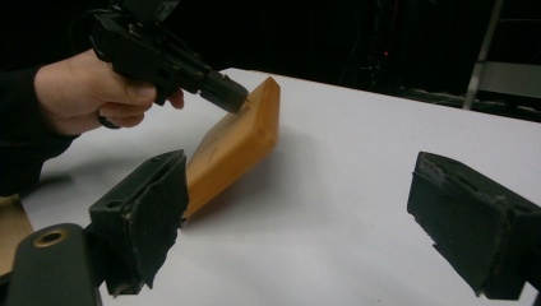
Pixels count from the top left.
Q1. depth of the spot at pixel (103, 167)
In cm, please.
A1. 35.6 centimetres

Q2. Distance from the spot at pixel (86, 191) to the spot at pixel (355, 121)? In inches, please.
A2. 14.2 inches

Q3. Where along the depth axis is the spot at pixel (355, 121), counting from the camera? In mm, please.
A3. 409 millimetres

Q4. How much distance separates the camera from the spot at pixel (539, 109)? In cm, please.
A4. 160.1 centimetres

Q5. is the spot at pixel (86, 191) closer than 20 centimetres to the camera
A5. No

